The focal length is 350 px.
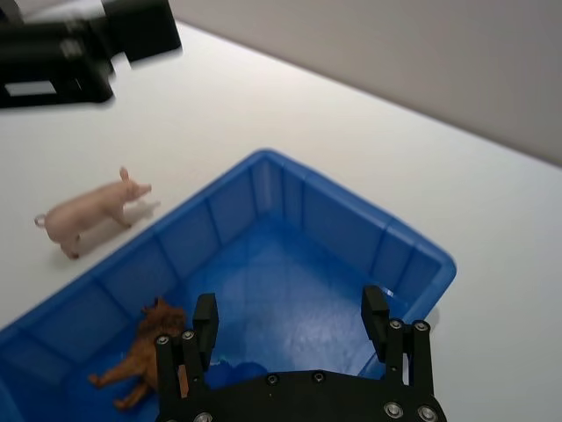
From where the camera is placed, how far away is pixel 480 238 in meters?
0.323

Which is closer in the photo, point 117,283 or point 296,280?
point 117,283

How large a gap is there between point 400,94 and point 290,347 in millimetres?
357

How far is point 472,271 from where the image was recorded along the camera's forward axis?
30.2 centimetres

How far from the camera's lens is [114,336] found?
0.270m

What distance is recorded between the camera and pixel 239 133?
0.438 meters

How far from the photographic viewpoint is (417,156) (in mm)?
395

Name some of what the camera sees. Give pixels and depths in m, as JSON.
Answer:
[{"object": "smooth pale peach-pink pig-shaped doll", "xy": [92, 215], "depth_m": 0.315}]

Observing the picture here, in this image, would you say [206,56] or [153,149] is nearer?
[153,149]

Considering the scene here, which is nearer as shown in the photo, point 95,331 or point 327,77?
point 95,331

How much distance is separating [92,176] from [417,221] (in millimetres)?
366

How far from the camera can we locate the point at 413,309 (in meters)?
0.211

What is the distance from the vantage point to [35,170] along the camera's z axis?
16.42 inches

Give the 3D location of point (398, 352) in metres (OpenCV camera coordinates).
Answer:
(0.049, 0.058, 0.141)

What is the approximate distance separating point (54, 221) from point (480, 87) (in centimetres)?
45.9

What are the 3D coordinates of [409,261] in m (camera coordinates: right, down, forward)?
(0.094, 0.036, 0.247)

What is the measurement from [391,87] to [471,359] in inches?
13.51

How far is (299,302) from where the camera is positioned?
0.941 ft
